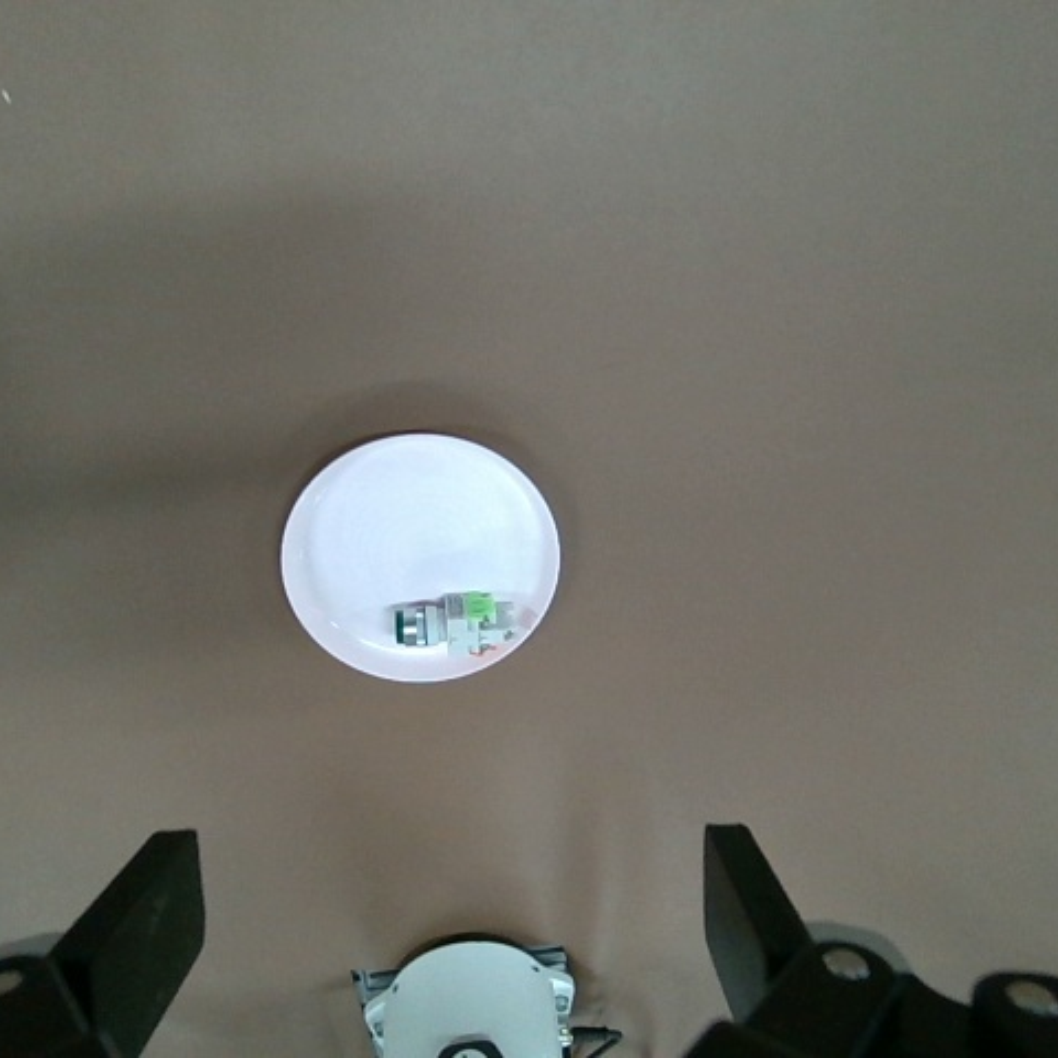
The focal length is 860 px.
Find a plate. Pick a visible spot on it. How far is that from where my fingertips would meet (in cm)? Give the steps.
Where the fingertips would meet: pixel (453, 843), depth ≈ 16.4 cm
Plate: pixel (419, 516), depth ≈ 56.6 cm
Forward = object depth - fingertip depth = 56.6 - 16.4 = 40.2 cm
Right of the fingertips ≈ -4.8 cm
Down from the fingertips ≈ -7.0 cm
Straight-line distance = sqrt(forward^2 + right^2 + down^2) = sqrt(40.2^2 + (-4.8)^2 + (-7.0)^2) = 41.1 cm
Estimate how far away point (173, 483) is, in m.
0.55
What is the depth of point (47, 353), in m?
0.50
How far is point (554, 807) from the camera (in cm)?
69.1
